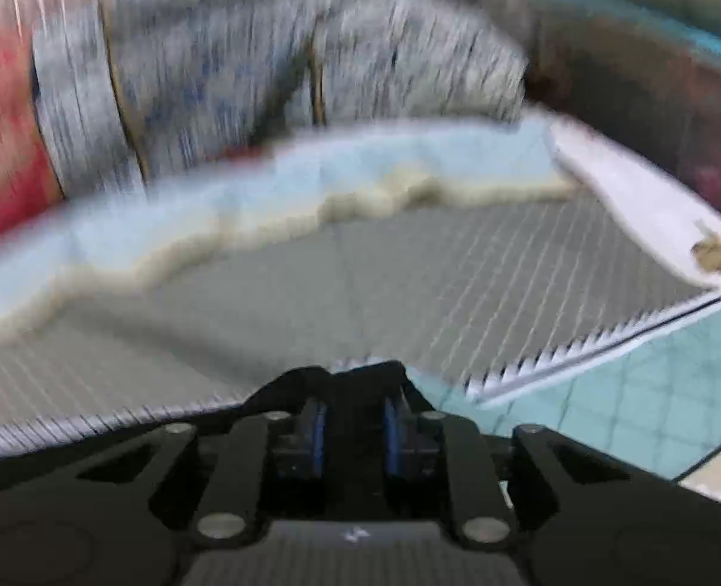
The distance from the camera to the surface at (x=276, y=26) is 39.0 centimetres.
The surface at (x=109, y=104) sits 35.6 centimetres from the camera.
From the viewpoint of this photo, the surface at (x=350, y=206) is 28.2 centimetres away.
The distance of the surface at (x=350, y=206) from the surface at (x=560, y=299) is about 14.3 centimetres.
